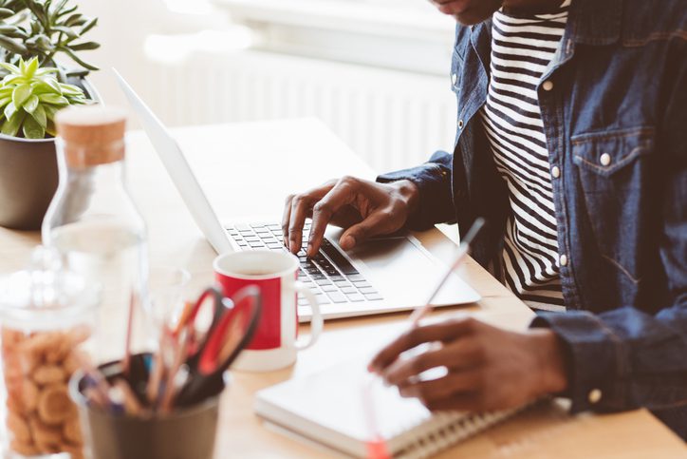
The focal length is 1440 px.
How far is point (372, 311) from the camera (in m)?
1.342
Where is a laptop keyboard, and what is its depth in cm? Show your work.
Position in the image: (314, 269)
Edge pixels: (229, 227), (380, 299)
Size in the image = sqrt((380 - 229)^2 + (299 - 227)^2) = 167 px
Physical size: about 16.9 cm
Depth = focal length * physical size / size in the image = 1440 * 16.9 / 167 = 145.7 cm
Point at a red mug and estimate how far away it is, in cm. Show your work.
Position in the image: (273, 306)
Edge pixels: (252, 251), (287, 366)
Size in the image = sqrt((287 - 252)^2 + (366 - 251)^2) = 120 px
Physical size: about 10.2 cm
Depth = focal length * physical size / size in the image = 1440 * 10.2 / 120 = 122.4 cm
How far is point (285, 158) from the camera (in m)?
1.869
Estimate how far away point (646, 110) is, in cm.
139.0
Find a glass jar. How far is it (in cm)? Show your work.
Position in the image: (101, 223)
Edge pixels: (80, 107), (121, 356)
Size in the image = sqrt((121 - 80)^2 + (356 - 107)^2) = 252 px
Physical size: about 19.9 cm
Depth = focal length * physical size / size in the image = 1440 * 19.9 / 252 = 113.7 cm
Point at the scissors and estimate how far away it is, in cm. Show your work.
Position in the image: (213, 343)
Edge pixels: (176, 405), (249, 285)
Size in the image = sqrt((249 - 176)^2 + (405 - 285)^2) = 140 px
Physical size: about 10.2 cm
Depth = focal length * physical size / size in the image = 1440 * 10.2 / 140 = 104.9 cm
